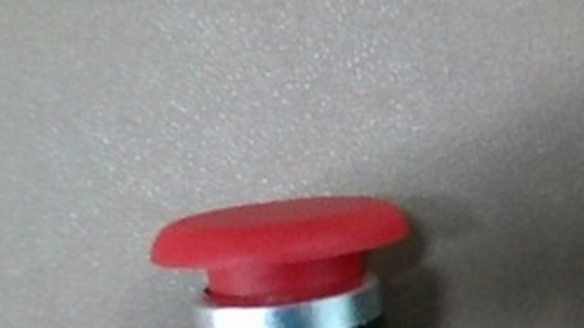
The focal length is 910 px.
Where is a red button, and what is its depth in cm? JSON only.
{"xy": [275, 254], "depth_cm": 12.8}
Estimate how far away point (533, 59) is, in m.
0.15
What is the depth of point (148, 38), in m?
0.16
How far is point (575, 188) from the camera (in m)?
0.15
